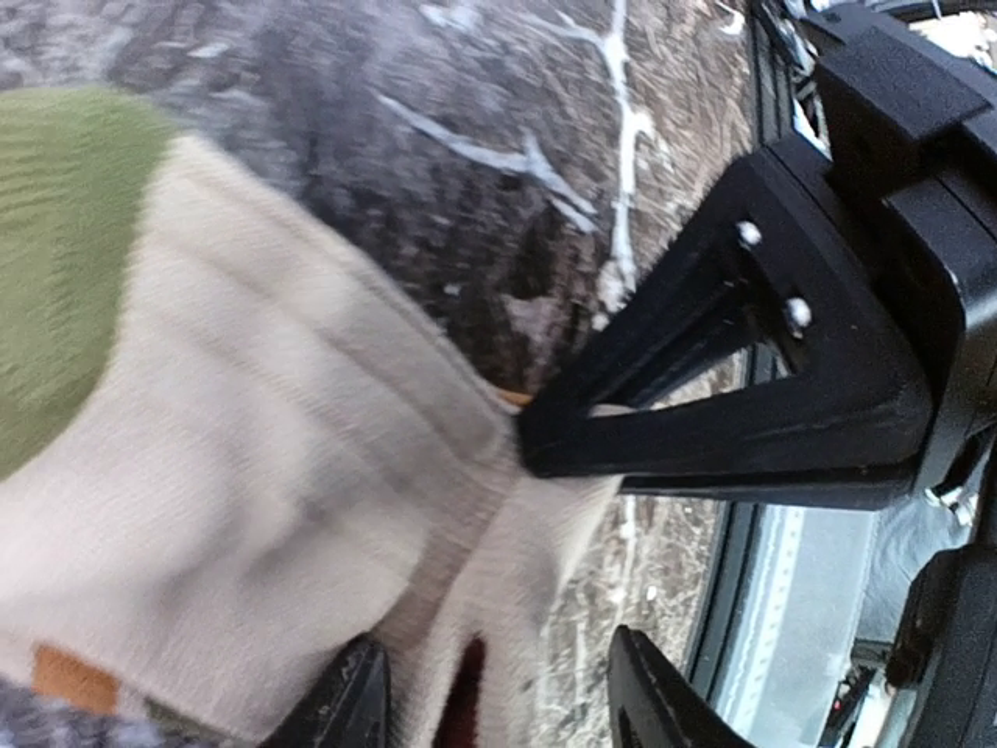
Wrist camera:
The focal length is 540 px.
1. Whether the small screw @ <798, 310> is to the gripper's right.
Yes.
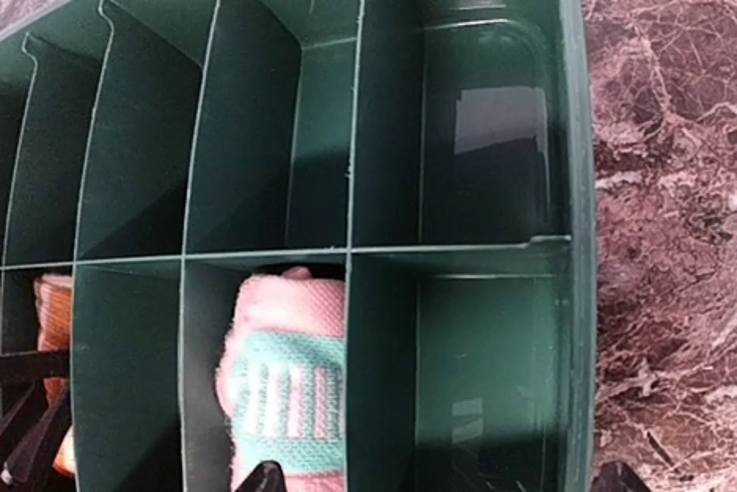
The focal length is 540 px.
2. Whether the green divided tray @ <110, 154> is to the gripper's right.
No.
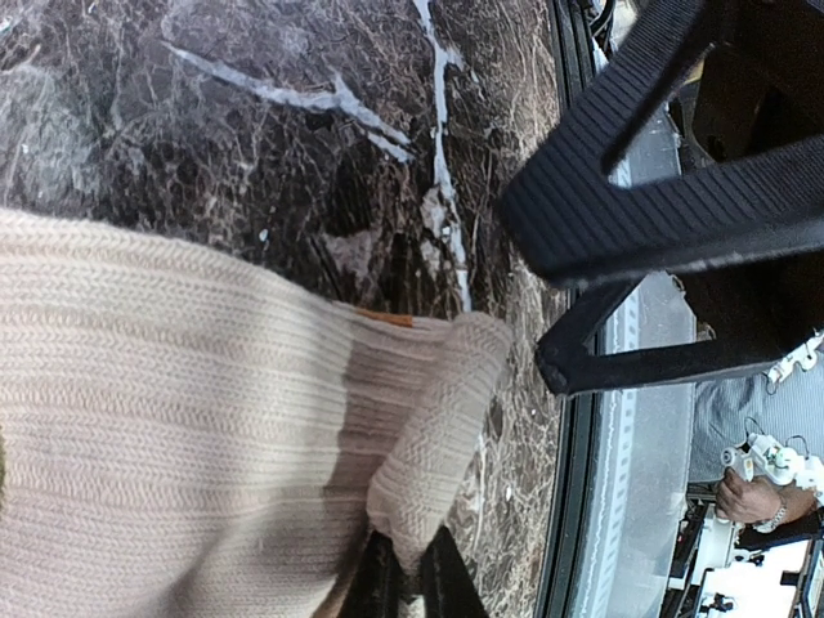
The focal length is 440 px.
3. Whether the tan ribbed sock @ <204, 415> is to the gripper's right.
No.
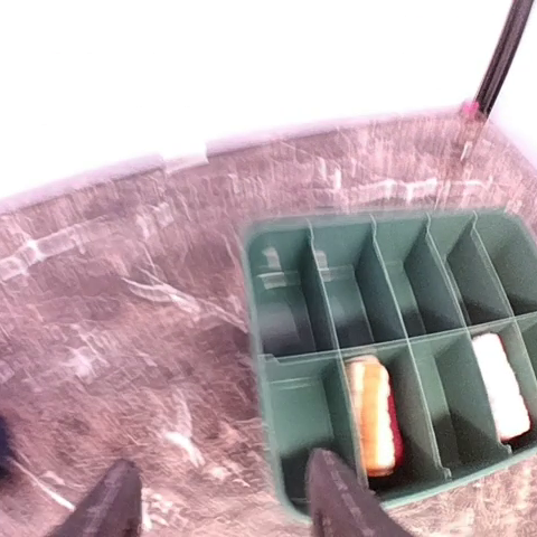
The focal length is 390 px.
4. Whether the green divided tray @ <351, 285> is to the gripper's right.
Yes.
